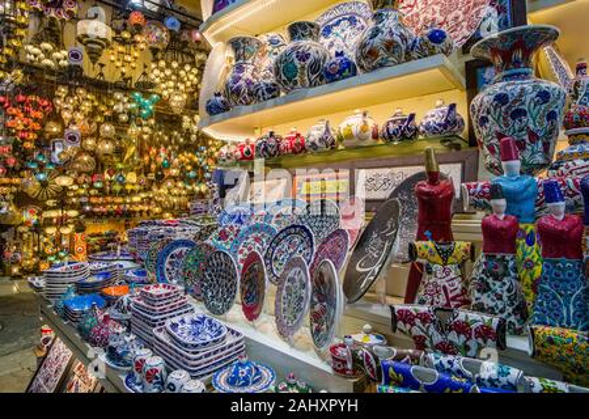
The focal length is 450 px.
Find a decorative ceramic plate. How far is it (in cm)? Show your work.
Location: (372, 250)
Edges: (348, 301), (395, 199)
Apparent span = sqrt((395 - 348)^2 + (301 - 199)^2) = 112 px
Physical span: about 31.4 cm
Depth = focal length * physical span / apparent span = 450 * 31.4 / 112 = 126.2 cm
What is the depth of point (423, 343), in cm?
97.0
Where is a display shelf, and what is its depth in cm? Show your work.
Location: (338, 97)
Edges: (202, 128), (458, 71)
Apparent span = sqrt((458 - 202)^2 + (128 - 71)^2) = 262 px
Physical span: about 92.3 cm
Depth = focal length * physical span / apparent span = 450 * 92.3 / 262 = 158.5 cm
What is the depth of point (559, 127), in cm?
102.3
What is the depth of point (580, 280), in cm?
88.0
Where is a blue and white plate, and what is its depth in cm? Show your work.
Location: (288, 249)
Edges: (266, 271), (309, 229)
Apparent span = sqrt((309 - 266)^2 + (271 - 229)^2) = 60 px
Physical span: about 20.1 cm
Depth = focal length * physical span / apparent span = 450 * 20.1 / 60 = 150.8 cm
